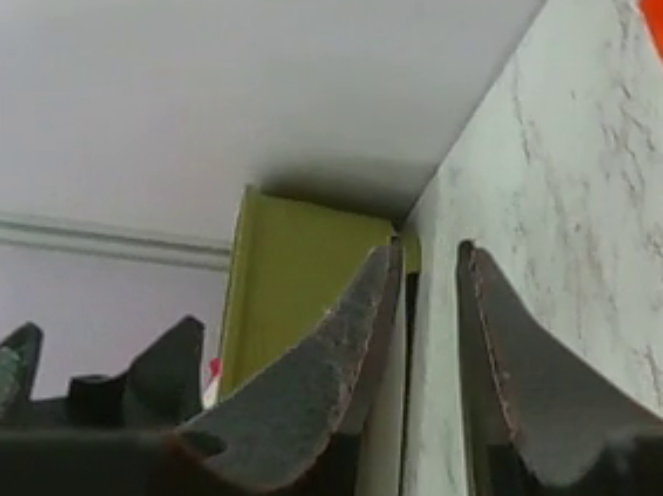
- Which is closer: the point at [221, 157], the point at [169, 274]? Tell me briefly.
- The point at [221, 157], I think.
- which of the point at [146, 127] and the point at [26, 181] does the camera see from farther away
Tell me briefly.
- It would be the point at [26, 181].
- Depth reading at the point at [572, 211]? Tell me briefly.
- It's roughly 49.1 cm from the lens.
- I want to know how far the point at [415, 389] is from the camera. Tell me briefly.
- I'd say 81.4 cm.
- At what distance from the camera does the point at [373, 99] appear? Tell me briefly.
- About 73.5 cm from the camera.
